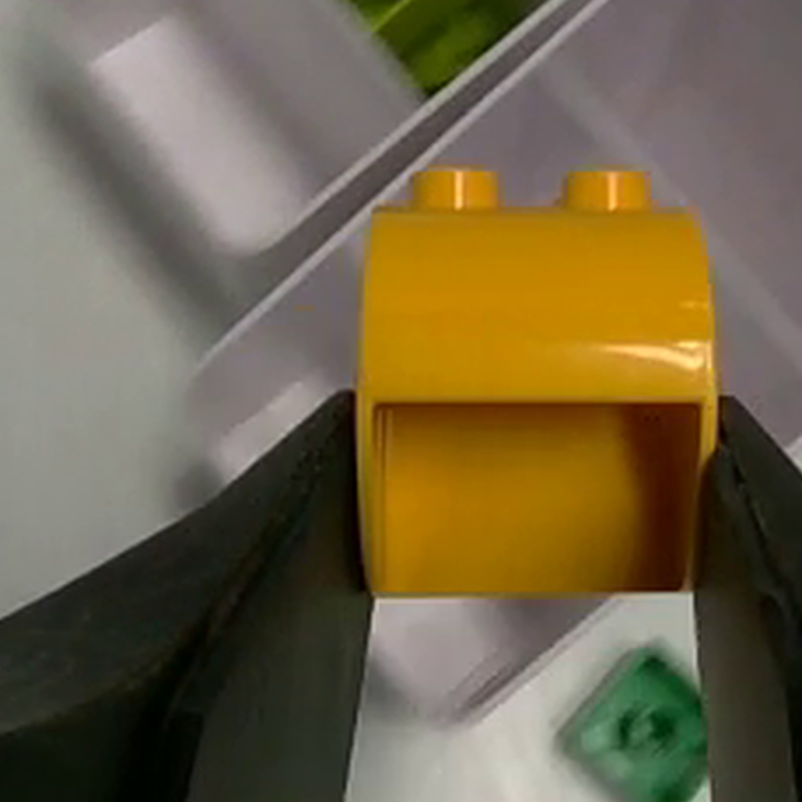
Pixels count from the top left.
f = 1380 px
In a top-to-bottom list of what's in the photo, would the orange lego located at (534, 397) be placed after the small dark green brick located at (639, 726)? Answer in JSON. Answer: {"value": "no"}
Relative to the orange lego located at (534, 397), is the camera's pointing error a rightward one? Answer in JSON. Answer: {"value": "no"}
